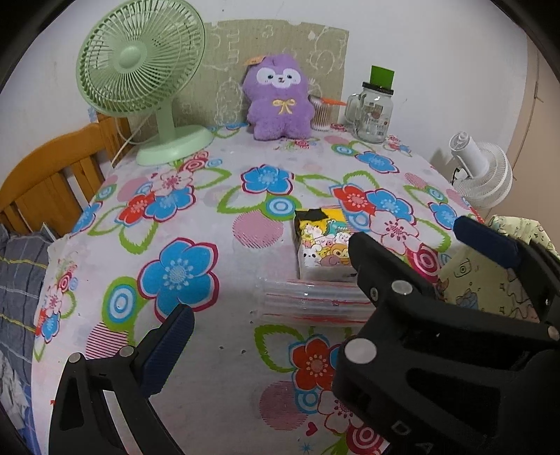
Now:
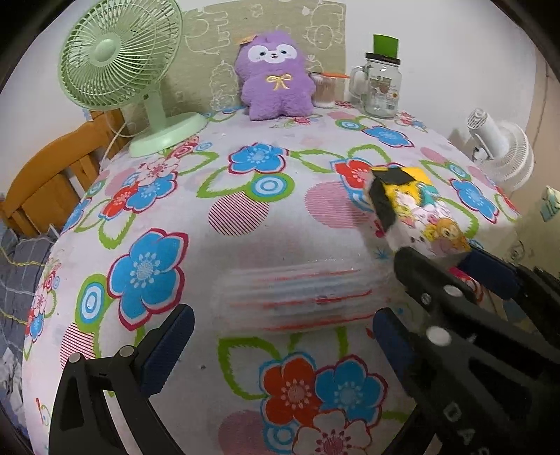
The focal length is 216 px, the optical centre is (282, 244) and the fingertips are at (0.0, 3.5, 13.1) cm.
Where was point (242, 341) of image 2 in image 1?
[274, 329]
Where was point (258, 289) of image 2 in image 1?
[285, 290]
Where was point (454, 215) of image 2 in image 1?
[429, 234]
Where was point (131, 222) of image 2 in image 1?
[155, 230]
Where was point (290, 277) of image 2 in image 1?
[308, 282]
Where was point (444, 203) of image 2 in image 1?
[421, 224]
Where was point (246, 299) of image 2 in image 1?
[274, 298]
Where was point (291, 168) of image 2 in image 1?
[297, 191]
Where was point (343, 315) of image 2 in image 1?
[349, 316]
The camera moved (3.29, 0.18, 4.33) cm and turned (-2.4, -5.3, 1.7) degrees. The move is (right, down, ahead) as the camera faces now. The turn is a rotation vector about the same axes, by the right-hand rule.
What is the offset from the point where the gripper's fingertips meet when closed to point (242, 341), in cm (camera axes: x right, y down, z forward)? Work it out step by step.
Same point in image 1: (274, 329)
Lens distortion: small
Without the rotation = (274, 329) rotated by (2.4, 5.3, -1.7) degrees = (296, 319)
Disparity in x = 296 - 242 = 54 px
Pixels from centre = 296 - 282 = 14 px
Depth = (focal length * move right - pixels from centre * move ahead) / disparity = (216 * 3.29 - 14 * 4.33) / 54 = (710.64 - 60.62) / 54 = 650.02 / 54 = 12.0 cm
Right of the camera ≈ -2.4 cm
Down from the camera ≈ 5.9 cm
From the fingertips = (right, down, depth) - fingertips = (-2.4, 5.9, 12.0) - (0.0, 3.5, 13.1) = (-2.4, 2.4, -1.1) cm
Between the fingers? no
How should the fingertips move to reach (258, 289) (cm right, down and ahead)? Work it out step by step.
Same point in image 1: (285, 290)
Lens distortion: small
Without the rotation = (285, 290) rotated by (2.4, 5.3, -1.7) degrees = (306, 280)
Disparity in x = 306 - 258 = 48 px
Pixels from centre = 306 - 282 = 24 px
Depth = (focal length * move right - pixels from centre * move ahead) / disparity = (216 * 3.29 - 24 * 4.33) / 48 = (710.64 - 103.92) / 48 = 606.72 / 48 = 12.6 cm
Right of the camera = (x - centre x) * depth / focal length = (258 - 282) * 12.6 / 216 = -1.4 cm
Down from the camera = (y - centre y) * depth / focal length = (289 - 244) * 12.6 / 216 = 2.6 cm
From the fingertips = (right, down, depth) - fingertips = (-1.4, 2.6, 12.6) - (0.0, 3.5, 13.1) = (-1.4, -0.9, -0.5) cm
Between the fingers? yes
